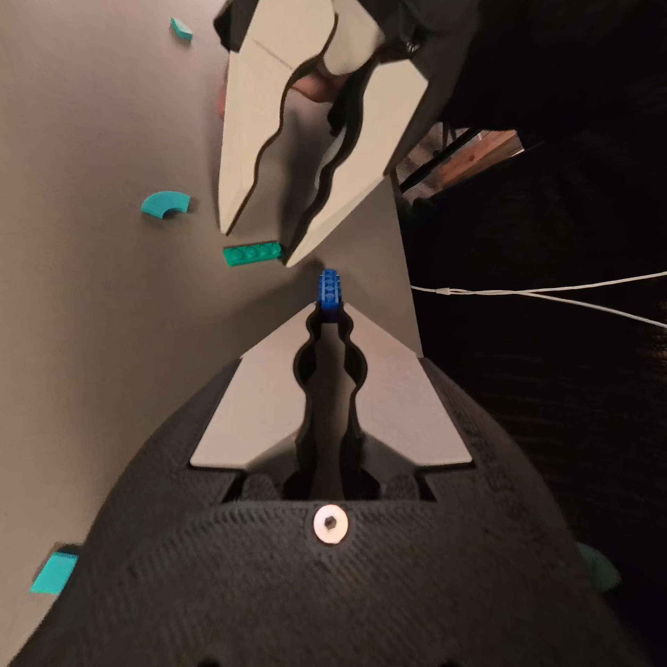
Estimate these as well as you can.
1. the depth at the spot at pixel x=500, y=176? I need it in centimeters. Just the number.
24.7
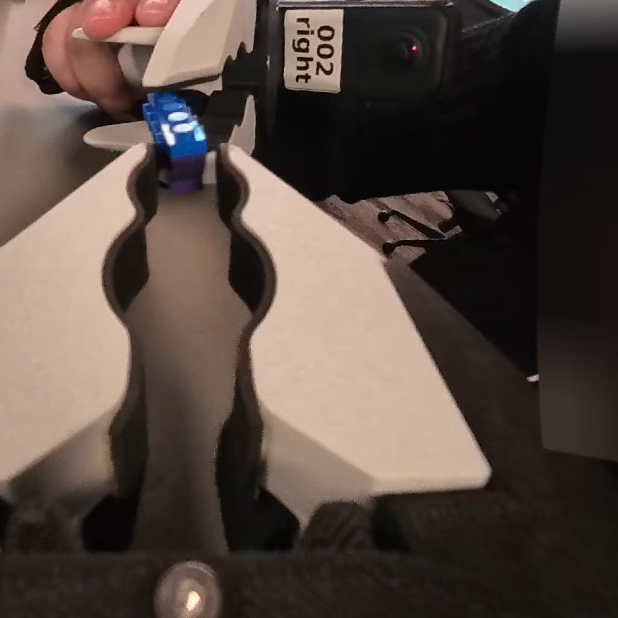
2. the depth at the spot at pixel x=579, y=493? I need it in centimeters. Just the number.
7.4
